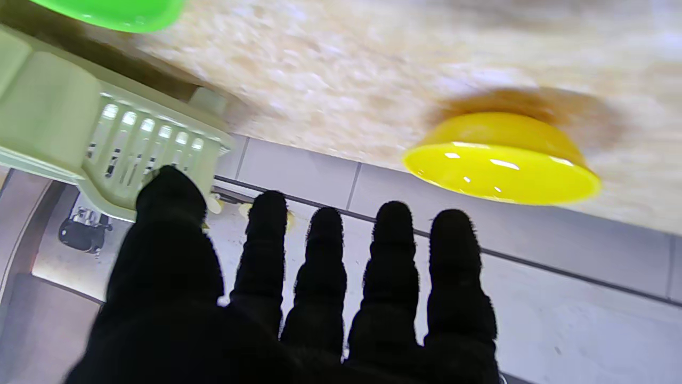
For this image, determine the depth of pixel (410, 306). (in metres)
0.11 metres, roughly.

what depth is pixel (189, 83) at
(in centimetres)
I'd estimate 39 centimetres.

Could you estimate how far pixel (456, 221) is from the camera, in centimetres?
The camera is 12 centimetres from pixel (456, 221).

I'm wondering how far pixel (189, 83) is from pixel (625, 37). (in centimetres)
It comes to 42 centimetres.

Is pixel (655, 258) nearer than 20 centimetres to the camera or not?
No.

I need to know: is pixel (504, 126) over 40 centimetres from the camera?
No.

